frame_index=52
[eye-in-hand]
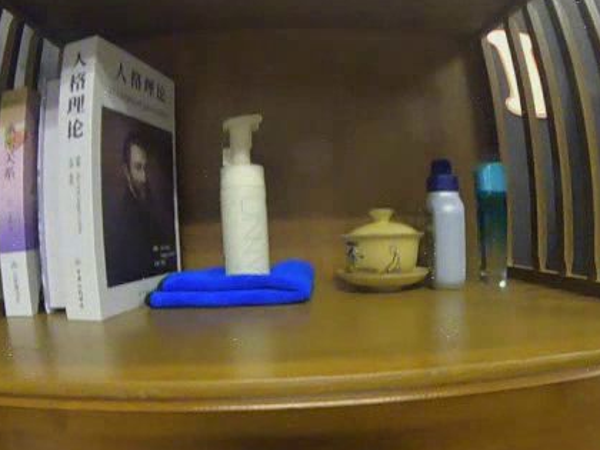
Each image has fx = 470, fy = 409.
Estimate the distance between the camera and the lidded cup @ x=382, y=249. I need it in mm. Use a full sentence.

Looking through the camera, the lidded cup @ x=382, y=249 is about 414 mm away.

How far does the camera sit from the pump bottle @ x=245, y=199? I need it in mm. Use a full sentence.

As far as I can tell, the pump bottle @ x=245, y=199 is 431 mm from the camera.

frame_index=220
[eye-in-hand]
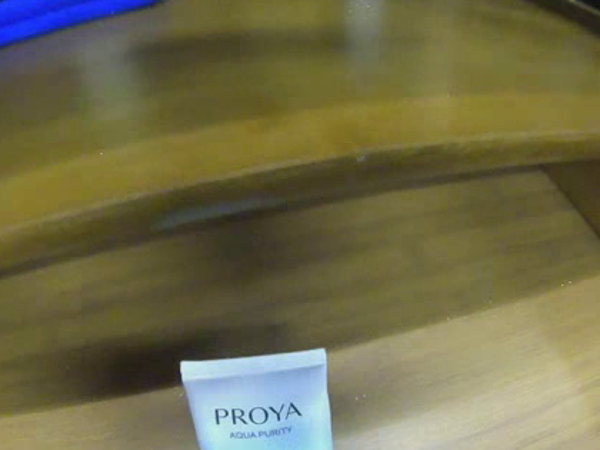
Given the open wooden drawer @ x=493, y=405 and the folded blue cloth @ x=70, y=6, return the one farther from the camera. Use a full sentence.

Of the open wooden drawer @ x=493, y=405 and the folded blue cloth @ x=70, y=6, the more distant from the viewpoint is the folded blue cloth.

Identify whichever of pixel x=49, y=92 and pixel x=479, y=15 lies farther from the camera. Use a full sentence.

Of pixel x=49, y=92 and pixel x=479, y=15, the camera is farther from pixel x=479, y=15.

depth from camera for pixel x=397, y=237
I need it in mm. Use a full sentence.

Seen from the camera, pixel x=397, y=237 lies at a depth of 239 mm.

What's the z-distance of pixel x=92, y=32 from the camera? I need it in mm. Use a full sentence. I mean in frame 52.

The depth of pixel x=92, y=32 is 486 mm.

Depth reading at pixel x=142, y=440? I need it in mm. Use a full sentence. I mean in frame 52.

Pixel x=142, y=440 appears at a camera distance of 169 mm.

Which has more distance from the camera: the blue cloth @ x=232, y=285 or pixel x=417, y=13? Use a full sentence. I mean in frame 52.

Between pixel x=417, y=13 and the blue cloth @ x=232, y=285, the greater distance from the camera belongs to pixel x=417, y=13.

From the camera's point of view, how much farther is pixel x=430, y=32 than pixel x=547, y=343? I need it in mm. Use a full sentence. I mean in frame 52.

The depth gap between pixel x=547, y=343 and the farther pixel x=430, y=32 is 329 mm.

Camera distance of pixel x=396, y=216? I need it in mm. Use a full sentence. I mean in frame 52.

In camera coordinates, pixel x=396, y=216 has a depth of 542 mm.

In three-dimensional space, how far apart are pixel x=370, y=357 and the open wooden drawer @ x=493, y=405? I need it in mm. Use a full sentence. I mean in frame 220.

From pixel x=370, y=357 to the open wooden drawer @ x=493, y=405 it is 59 mm.

